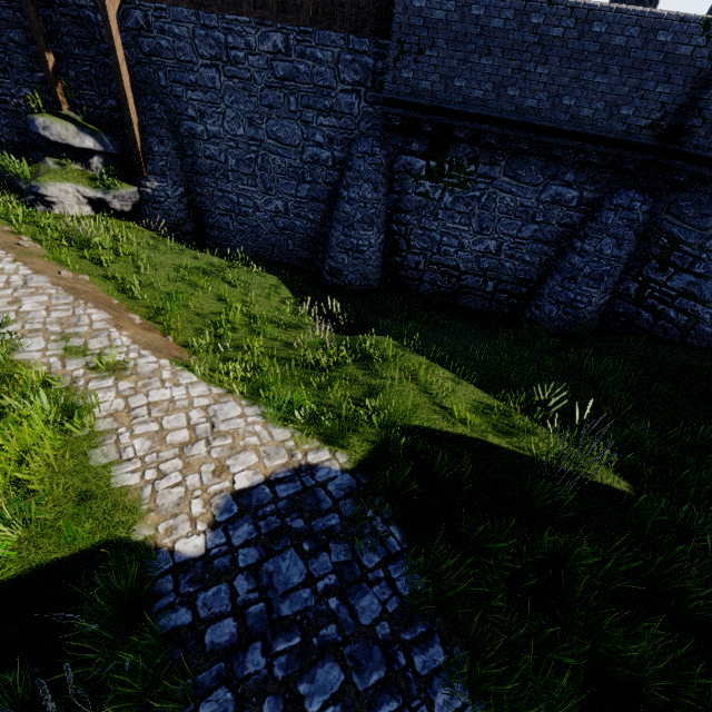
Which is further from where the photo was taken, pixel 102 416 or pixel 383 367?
pixel 383 367

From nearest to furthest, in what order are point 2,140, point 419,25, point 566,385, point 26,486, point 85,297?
point 26,486, point 85,297, point 566,385, point 419,25, point 2,140

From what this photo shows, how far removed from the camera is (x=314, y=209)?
1409 centimetres

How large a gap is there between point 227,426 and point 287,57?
12.1 meters

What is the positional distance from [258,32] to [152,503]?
13806mm

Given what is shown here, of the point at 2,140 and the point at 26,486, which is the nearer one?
the point at 26,486

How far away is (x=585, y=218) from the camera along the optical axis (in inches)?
460

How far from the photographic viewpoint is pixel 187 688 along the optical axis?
3271 millimetres

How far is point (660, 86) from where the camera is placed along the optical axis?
9.16m

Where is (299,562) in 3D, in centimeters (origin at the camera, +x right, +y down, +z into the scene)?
(-67, 247, 427)

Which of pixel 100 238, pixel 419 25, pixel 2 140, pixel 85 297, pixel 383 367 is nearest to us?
pixel 383 367

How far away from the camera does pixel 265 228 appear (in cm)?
1515

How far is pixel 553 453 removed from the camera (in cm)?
642

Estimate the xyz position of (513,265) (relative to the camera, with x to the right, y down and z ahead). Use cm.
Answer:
(586, -337, 1325)

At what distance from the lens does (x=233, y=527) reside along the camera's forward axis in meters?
4.46

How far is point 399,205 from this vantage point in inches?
517

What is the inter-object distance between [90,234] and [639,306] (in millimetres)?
18547

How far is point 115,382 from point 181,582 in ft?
12.1

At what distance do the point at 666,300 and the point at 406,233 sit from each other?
864cm

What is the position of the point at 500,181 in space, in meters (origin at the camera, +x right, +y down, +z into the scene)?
(4.78, -5.78, 11.81)

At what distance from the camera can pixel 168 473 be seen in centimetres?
493

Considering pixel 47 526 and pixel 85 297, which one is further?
pixel 85 297

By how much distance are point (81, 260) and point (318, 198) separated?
813 cm
